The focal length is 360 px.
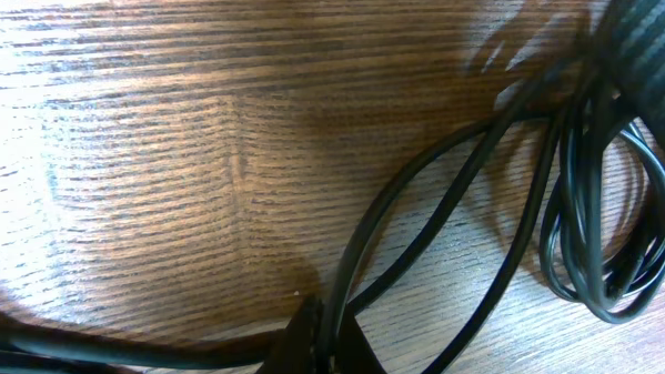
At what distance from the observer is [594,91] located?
10.6 cm

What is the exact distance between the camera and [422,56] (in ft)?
0.295

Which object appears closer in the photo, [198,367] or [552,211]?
[198,367]

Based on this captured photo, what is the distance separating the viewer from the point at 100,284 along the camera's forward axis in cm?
7.6

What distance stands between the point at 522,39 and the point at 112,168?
10.8cm

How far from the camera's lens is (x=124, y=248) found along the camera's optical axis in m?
0.076

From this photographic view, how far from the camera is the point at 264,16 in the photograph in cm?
7.3

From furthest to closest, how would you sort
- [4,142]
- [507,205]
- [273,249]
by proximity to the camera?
[507,205] → [273,249] → [4,142]

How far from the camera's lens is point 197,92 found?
0.238 ft

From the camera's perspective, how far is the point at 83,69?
2.53 inches

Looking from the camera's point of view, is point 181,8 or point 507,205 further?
point 507,205

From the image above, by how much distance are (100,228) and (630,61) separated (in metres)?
0.105

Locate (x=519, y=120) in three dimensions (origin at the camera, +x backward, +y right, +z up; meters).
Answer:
(-0.107, 0.055, 0.020)

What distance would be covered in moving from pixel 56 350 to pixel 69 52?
6.2 centimetres

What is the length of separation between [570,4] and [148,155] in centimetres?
12.0

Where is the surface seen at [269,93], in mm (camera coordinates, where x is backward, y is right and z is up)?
(-78, -14, 20)

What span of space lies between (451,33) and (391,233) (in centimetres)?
5.5

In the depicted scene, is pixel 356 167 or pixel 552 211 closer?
pixel 356 167

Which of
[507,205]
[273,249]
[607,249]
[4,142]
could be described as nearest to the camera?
[4,142]

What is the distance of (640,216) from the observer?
0.476ft

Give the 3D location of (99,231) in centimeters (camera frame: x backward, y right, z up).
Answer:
(-7.3, -4.8, -0.9)

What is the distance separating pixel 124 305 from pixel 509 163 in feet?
0.367

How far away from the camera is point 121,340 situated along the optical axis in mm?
82
